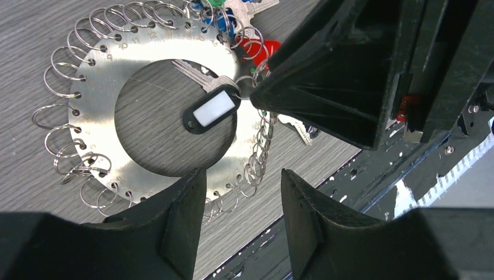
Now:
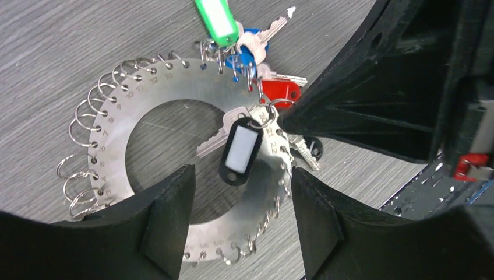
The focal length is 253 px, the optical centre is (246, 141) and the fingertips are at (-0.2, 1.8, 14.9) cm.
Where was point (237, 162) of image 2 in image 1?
[207, 117]
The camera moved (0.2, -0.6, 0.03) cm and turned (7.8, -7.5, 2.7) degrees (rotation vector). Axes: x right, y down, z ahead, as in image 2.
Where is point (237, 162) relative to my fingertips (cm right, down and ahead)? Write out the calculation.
Match in image 1: (207, 117)
Lens distortion: small
Corrected for the turn = (207, 117) rotated by (-7.8, 7.5, -2.7) degrees = (240, 153)
Parallax in y = 153 − 162 = -9 px, too small to triangulate
Depth by eye ≈ 16.6 cm
Right of the camera = (x − centre x) × depth / focal length = (237 − 246) × 16.6 / 253 = -0.6 cm
Down from the camera = (y − centre y) × depth / focal length = (162 − 141) × 16.6 / 253 = 1.4 cm
From the fingertips = (right, down, depth) − fingertips = (-0.6, 1.4, 16.6) − (-0.2, 1.8, 14.9) = (-0.4, -0.4, 1.7) cm
Between the fingers? maybe
